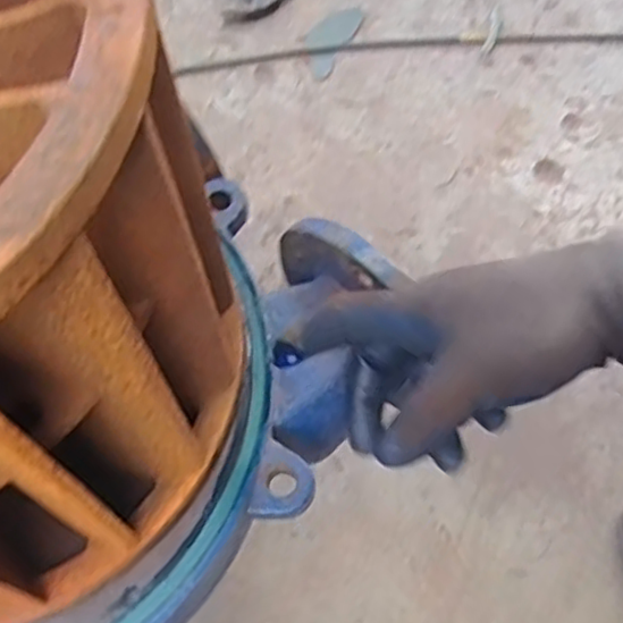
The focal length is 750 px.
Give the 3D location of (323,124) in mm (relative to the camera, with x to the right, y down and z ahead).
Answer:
(18, -277, 1108)

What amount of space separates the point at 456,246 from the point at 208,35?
55.2 centimetres

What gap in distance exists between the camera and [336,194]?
105.0cm

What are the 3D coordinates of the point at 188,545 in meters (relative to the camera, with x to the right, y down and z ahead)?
(-0.074, 0.140, 0.455)

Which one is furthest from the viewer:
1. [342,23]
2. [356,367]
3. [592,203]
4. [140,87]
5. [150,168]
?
[342,23]

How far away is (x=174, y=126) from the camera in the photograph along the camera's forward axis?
0.360 m

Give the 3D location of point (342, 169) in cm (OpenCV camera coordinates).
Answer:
(4.4, -20.2, 106.8)

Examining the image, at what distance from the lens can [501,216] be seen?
1016 millimetres

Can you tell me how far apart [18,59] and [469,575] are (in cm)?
70.6

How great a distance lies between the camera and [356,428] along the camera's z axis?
420mm

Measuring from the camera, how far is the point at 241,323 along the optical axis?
515 mm

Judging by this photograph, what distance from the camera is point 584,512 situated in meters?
0.826

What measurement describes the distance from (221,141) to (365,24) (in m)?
0.316

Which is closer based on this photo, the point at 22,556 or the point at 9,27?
the point at 9,27

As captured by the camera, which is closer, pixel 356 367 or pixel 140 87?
pixel 140 87

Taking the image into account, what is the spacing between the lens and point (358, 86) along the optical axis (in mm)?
1139

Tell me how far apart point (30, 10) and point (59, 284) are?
0.344 feet

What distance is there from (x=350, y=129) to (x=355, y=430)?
0.760 meters

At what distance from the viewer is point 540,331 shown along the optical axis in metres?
0.322

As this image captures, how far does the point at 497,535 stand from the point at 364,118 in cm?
61.3

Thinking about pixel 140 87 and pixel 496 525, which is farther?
pixel 496 525

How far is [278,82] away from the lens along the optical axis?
3.760ft

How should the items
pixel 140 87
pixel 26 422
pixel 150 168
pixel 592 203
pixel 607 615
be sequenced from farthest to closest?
pixel 592 203 → pixel 607 615 → pixel 26 422 → pixel 150 168 → pixel 140 87
